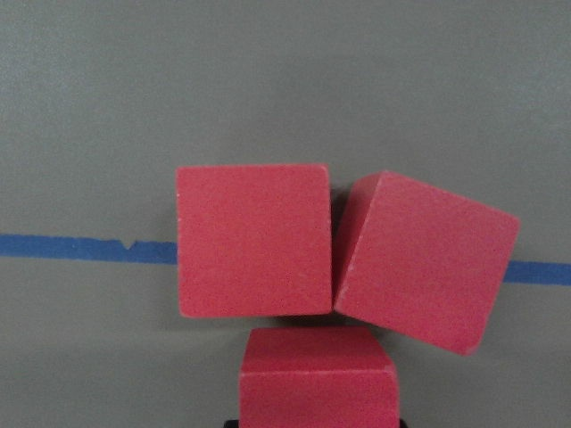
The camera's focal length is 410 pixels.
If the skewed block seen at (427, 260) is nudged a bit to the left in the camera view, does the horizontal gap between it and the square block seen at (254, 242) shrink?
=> Yes.
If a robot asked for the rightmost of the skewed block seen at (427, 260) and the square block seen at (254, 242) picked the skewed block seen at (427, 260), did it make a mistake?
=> No.
